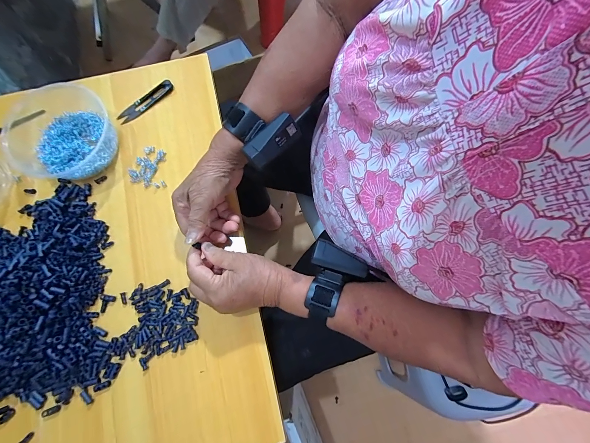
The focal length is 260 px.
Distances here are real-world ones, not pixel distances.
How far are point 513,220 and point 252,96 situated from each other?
28.0cm

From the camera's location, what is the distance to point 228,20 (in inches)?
48.19

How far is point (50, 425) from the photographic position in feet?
1.083

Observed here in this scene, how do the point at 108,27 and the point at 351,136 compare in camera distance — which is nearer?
the point at 351,136

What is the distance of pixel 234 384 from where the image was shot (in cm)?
33.7

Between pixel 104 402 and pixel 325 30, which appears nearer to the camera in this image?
pixel 325 30

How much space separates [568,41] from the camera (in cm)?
11.8

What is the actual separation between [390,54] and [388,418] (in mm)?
938

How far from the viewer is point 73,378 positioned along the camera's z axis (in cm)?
33.4

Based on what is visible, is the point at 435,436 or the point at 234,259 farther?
the point at 435,436

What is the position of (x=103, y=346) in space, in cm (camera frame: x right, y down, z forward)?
(-25.6, 16.6, 34.8)

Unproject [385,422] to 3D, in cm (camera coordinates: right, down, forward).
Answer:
(26.8, 59.1, 77.1)

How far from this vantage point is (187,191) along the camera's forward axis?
1.054 ft

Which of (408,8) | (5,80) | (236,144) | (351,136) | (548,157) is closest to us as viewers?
(548,157)

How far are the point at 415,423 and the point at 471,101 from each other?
3.088 ft

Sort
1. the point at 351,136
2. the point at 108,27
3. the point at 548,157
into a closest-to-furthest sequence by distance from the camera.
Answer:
the point at 548,157 < the point at 351,136 < the point at 108,27

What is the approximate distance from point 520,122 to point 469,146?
2.7cm

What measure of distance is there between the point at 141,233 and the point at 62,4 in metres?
1.164

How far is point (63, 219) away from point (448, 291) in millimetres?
486

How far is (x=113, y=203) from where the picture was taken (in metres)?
0.395

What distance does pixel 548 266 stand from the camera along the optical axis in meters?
0.153

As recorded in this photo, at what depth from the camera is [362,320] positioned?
279 millimetres

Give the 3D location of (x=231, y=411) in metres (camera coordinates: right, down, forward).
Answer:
(-0.080, 0.239, 0.329)
